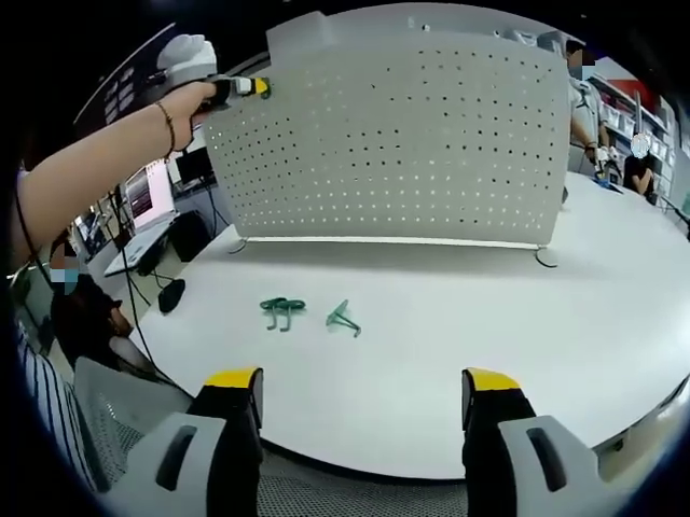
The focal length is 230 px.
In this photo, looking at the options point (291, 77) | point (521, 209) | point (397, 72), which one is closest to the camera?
point (397, 72)

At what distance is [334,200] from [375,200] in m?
0.077

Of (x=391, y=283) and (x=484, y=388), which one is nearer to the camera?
(x=484, y=388)

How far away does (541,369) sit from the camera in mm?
177

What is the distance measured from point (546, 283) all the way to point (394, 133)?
338 millimetres

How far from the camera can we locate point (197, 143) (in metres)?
3.262

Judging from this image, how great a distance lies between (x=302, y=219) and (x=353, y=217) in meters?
0.110

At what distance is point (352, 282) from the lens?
356 millimetres

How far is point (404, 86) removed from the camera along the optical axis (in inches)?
9.82

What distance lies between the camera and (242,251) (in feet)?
1.661

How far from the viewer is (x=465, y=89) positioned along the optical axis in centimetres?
22.6

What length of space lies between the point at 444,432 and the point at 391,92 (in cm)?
42.4

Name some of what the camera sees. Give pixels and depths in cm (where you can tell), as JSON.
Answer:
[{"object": "white perforated mounting plate", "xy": [399, 140], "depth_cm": 30.7}, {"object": "white round table", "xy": [604, 333]}]

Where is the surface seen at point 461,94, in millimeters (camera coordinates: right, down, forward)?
(147, -243, 232)

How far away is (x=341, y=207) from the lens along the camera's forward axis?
411 millimetres

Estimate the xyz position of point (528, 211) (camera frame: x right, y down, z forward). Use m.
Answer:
(0.294, -0.092, 0.306)

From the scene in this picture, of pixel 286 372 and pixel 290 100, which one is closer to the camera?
pixel 286 372

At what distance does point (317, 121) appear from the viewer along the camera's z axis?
1.035 feet
